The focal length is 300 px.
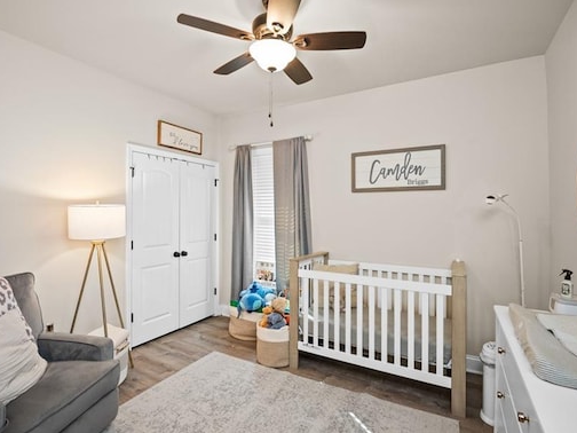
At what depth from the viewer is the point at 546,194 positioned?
2.47 m

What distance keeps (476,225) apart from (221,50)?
8.53ft

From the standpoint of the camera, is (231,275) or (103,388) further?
(231,275)

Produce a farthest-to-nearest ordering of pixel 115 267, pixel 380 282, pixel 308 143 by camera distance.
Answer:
pixel 308 143, pixel 115 267, pixel 380 282

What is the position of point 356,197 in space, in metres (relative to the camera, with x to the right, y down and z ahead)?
(0.71, -0.20, 3.24)

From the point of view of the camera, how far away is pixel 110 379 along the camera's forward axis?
1.78 meters

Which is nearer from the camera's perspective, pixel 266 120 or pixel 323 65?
pixel 323 65

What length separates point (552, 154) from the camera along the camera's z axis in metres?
2.37

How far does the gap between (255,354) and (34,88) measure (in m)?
2.93

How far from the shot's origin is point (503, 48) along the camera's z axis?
2400 millimetres

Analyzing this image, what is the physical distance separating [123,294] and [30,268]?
84 centimetres

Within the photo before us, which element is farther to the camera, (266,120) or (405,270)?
(266,120)

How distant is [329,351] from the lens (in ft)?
8.35

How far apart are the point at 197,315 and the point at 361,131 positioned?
9.58 ft

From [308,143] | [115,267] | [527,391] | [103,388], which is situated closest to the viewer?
[527,391]

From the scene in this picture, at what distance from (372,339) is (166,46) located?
277cm

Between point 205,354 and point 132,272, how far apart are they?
3.61 ft

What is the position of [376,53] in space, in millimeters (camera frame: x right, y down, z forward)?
(690, -1290, 2453)

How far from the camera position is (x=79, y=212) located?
2.29 metres

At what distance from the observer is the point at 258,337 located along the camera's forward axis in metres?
2.76

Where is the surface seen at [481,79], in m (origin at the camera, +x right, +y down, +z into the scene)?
(1.66, -1.18, 2.70)

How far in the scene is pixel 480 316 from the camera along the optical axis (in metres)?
2.67

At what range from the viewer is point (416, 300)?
2.92 m
